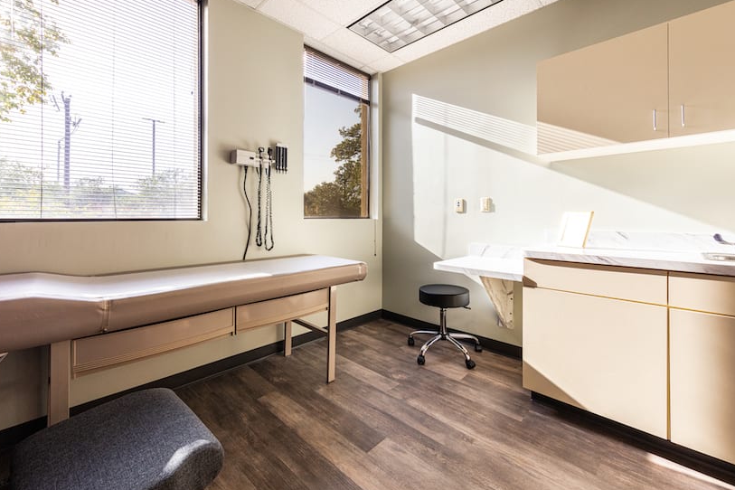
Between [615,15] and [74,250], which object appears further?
[615,15]

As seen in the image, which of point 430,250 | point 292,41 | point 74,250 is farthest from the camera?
point 430,250

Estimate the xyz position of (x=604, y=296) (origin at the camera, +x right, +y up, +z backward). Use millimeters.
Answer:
(1239, -265, -1751)

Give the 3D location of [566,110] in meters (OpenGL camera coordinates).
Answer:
(1.26, 0.86, -2.09)

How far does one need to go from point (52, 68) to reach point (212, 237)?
123 cm

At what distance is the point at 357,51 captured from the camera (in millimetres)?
3083

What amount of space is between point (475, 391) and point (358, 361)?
2.90 feet

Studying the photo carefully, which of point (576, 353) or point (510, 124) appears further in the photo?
point (510, 124)

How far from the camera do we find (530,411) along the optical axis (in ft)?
6.47

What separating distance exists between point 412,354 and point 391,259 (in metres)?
1.14

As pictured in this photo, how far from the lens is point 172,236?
83.8 inches

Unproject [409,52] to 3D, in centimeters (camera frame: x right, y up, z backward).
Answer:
(39, 184, -310)

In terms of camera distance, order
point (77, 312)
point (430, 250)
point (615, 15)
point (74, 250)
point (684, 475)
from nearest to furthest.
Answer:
point (77, 312)
point (684, 475)
point (74, 250)
point (615, 15)
point (430, 250)

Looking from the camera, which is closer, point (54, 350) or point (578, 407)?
point (54, 350)

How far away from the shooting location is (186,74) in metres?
2.23

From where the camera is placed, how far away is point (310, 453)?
1.62 metres

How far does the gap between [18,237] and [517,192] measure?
313cm

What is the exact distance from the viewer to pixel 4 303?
3.69 ft

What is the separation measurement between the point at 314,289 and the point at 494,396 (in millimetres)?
1332

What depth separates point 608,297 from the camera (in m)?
1.74

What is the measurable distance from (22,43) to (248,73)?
1203 mm

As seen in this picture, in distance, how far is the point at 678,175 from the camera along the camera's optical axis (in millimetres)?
1995

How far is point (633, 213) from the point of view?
215 cm
